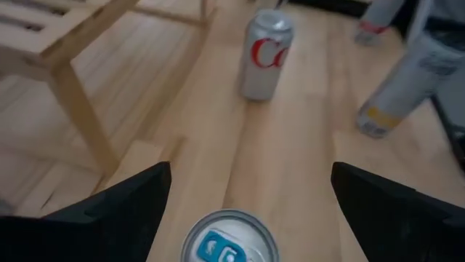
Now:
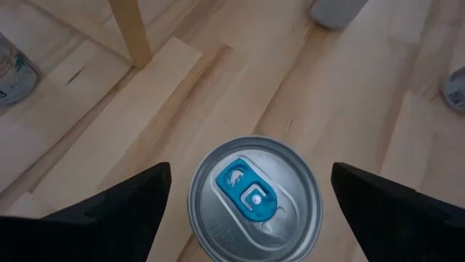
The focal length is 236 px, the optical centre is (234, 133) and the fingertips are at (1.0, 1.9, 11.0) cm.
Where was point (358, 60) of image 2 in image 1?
[290, 119]
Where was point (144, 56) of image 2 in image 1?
[112, 165]
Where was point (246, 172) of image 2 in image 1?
[218, 240]
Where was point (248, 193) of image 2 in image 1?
[223, 255]
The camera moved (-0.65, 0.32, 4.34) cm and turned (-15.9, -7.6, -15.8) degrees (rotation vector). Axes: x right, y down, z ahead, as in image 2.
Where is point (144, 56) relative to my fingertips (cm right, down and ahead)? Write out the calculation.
Match in image 1: (112, 165)
Lens distortion: small
Corrected for the turn = (112, 165) rotated by (15.9, 7.6, 15.8) degrees = (152, 71)
Shift in y = 71 - 56 = 15 px
Pixels from centre = 71 - 133 = -62 px
Depth = (focal length * move down - pixels from centre * move ahead) / shift = (236 * 0.32 - (-62) * 4.34) / 15 = (75.52 - (-269.08)) / 15 = 344.6 / 15 = 23.0 cm
Right of the camera = (x - centre x) * depth / focal length = (144 - 234) * 23.0 / 236 = -8.8 cm
Down from the camera = (y - centre y) * depth / focal length = (56 - 133) * 23.0 / 236 = -7.5 cm
From the fingertips = (right, down, depth) - fingertips = (-8.8, -7.5, 23.0) - (1.0, 1.9, 11.0) = (-9.8, -9.4, 12.0) cm
Would closing now pinch that exact spot? no
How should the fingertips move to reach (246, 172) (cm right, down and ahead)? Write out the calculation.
Match in image 1: (218, 240)
Lens distortion: small
Corrected for the turn = (218, 240) rotated by (15.9, 7.6, 15.8) degrees = (232, 165)
Shift in x = 232 - 246 = -14 px
Pixels from centre = 232 - 234 = -2 px
Depth = (focal length * move right - pixels from centre * move ahead) / shift = (236 * (-0.65) - (-2) * 4.34) / (-14) = (-153.4 - (-8.68)) / (-14) = -144.72 / (-14) = 10.3 cm
Right of the camera = (x - centre x) * depth / focal length = (246 - 234) * 10.3 / 236 = 0.5 cm
Down from the camera = (y - centre y) * depth / focal length = (172 - 133) * 10.3 / 236 = 1.7 cm
From the fingertips = (right, down, depth) - fingertips = (0.5, 1.7, 10.3) - (1.0, 1.9, 11.0) = (-0.5, -0.2, -0.7) cm
Would closing now pinch that exact spot? yes
